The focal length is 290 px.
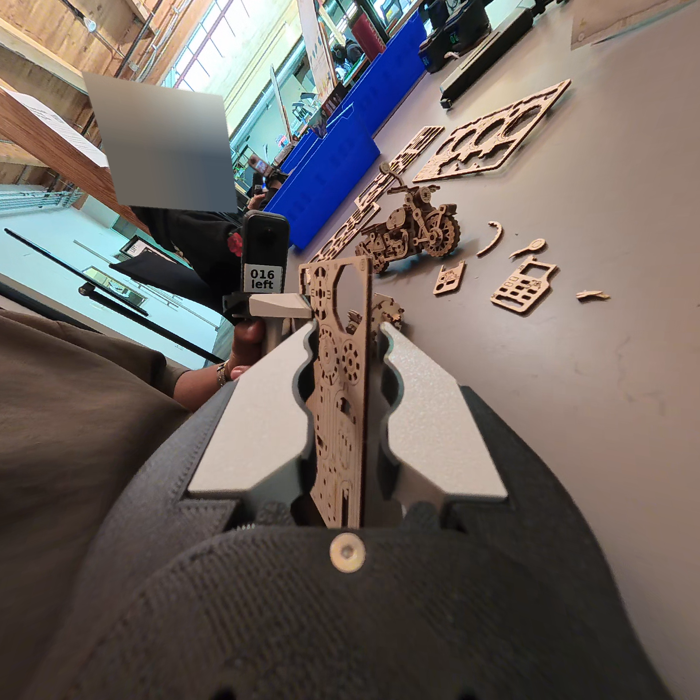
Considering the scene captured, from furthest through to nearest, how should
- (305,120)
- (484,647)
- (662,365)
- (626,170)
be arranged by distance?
(305,120) → (626,170) → (662,365) → (484,647)

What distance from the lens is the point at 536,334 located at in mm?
160

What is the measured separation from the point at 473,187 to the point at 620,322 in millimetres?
215

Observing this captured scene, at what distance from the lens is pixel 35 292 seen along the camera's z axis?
9.559ft

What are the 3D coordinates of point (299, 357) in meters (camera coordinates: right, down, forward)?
(-0.018, 0.003, 0.106)

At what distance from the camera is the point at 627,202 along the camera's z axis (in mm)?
163

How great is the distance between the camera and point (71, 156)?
4.819 feet

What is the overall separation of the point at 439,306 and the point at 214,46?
703.9cm

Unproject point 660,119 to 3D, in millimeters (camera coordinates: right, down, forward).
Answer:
(187, -139, 177)

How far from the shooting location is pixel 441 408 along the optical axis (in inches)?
3.32

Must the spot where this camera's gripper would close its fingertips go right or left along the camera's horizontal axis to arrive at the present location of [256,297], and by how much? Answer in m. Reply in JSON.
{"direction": "left", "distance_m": 0.067}

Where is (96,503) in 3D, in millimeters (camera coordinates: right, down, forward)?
(-169, 103, 196)

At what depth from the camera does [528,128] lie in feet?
0.854

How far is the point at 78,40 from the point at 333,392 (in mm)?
6018

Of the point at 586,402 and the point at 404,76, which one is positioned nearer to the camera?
the point at 586,402

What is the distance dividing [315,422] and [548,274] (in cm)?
16.1

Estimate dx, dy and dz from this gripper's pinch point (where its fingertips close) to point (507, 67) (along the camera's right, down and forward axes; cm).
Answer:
(20.7, -35.6, 23.3)

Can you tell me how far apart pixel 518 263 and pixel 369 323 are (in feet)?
0.440

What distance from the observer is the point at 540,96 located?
0.279 metres

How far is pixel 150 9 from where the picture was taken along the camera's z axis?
4.013 meters

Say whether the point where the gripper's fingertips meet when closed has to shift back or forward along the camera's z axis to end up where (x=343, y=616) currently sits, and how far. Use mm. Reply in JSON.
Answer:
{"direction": "back", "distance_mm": 110}

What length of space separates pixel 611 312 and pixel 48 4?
559.2 cm

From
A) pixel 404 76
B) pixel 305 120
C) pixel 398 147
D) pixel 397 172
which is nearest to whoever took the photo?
pixel 397 172

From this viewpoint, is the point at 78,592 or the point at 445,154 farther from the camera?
the point at 445,154

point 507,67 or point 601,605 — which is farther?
point 507,67

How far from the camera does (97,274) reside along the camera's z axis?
163.80 inches

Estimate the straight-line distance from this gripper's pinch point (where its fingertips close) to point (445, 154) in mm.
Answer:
342
